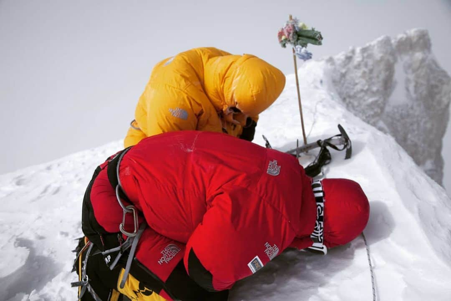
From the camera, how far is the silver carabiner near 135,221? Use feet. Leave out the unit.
4.4
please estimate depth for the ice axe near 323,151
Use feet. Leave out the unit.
7.0
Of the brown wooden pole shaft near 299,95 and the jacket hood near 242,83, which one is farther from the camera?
brown wooden pole shaft
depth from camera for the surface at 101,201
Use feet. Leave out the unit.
4.4
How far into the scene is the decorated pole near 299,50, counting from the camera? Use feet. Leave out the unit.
7.1
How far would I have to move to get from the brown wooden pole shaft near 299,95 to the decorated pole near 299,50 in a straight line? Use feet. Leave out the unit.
1.0
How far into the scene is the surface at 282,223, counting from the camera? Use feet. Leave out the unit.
4.0
